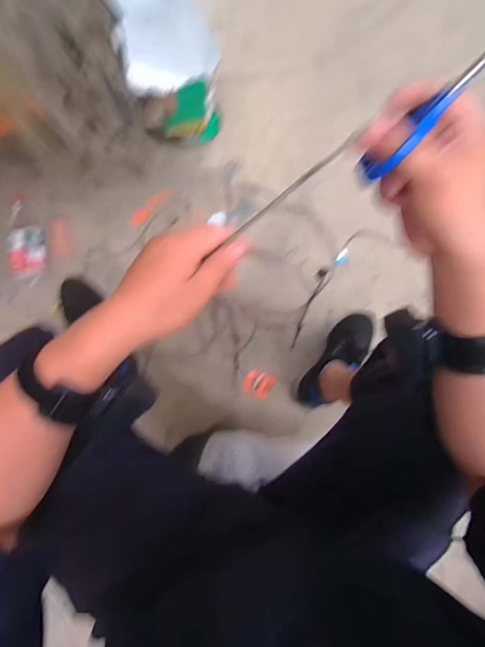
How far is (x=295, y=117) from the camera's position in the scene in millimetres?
889

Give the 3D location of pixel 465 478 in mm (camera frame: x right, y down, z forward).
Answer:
(214, 149, 332)

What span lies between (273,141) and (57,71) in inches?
25.31

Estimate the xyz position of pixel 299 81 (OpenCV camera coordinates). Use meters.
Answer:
(0.144, -0.618, 0.872)

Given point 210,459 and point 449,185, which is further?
point 210,459

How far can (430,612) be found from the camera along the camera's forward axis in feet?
0.960

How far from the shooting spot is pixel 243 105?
0.879 metres

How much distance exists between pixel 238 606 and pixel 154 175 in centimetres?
83.6

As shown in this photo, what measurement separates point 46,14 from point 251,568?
23.64 inches

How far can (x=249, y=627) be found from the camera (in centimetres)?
34.1

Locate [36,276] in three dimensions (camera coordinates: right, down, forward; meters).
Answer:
(-0.469, -0.107, 0.769)

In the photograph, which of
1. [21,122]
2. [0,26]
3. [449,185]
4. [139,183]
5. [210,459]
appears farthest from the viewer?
[139,183]

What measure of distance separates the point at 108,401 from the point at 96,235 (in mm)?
645

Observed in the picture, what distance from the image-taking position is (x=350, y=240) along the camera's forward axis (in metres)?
0.866

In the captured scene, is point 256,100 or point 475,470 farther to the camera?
point 256,100

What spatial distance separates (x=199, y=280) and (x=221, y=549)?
308mm

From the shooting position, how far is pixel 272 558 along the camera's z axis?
387mm

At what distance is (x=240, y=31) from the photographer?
0.846 meters

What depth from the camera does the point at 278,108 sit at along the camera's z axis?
888 mm

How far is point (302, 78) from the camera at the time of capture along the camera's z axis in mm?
869

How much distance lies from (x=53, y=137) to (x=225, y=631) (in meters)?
0.553

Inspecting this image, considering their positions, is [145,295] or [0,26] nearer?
[145,295]

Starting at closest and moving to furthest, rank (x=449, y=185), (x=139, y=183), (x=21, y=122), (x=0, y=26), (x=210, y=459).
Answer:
(x=449, y=185) → (x=0, y=26) → (x=21, y=122) → (x=210, y=459) → (x=139, y=183)
